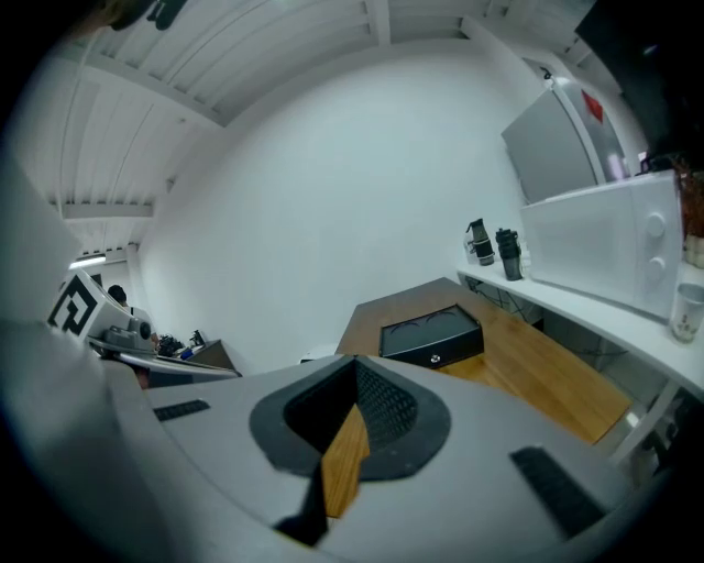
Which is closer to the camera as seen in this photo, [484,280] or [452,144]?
[484,280]

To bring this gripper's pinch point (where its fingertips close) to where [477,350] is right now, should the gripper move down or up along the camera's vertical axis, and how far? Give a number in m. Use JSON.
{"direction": "down", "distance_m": 0.114}

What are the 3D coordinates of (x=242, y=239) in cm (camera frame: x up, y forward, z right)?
(29.8, 115.7, -87.7)

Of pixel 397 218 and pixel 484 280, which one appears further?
pixel 397 218

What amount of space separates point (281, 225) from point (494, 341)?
1.247 metres

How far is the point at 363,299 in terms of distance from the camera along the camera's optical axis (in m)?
1.070

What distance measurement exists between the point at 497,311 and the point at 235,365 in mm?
2202

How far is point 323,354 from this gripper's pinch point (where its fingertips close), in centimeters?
103.9

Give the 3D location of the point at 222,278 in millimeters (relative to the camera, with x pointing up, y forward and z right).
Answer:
(-17, 1272, -1175)

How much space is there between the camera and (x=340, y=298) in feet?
3.590

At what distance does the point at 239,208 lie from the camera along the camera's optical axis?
1.118 meters

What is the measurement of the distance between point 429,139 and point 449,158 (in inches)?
6.91

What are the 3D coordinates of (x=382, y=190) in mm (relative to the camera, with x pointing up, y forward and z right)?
(515, 924, 170)

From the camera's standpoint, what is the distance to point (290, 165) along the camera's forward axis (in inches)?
38.85

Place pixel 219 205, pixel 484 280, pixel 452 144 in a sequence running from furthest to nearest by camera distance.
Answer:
pixel 219 205 > pixel 452 144 > pixel 484 280

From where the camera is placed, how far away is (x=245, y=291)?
48.78 inches

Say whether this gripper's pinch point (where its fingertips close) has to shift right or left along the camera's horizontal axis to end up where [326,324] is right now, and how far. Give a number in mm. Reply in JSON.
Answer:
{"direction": "left", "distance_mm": 189}

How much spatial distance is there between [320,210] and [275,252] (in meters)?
0.441

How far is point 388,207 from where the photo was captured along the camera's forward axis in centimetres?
93.6

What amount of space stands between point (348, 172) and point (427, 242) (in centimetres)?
65.0

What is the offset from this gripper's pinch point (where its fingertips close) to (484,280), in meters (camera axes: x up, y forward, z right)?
(0.035, 0.524, 0.588)

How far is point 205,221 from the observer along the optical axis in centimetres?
121.1

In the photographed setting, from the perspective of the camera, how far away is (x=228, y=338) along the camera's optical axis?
140.4 cm

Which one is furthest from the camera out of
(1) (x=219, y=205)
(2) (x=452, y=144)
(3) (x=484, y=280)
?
(1) (x=219, y=205)

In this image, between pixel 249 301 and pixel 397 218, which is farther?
pixel 249 301

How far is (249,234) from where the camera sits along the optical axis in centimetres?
113.9

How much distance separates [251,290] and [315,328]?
0.609 metres
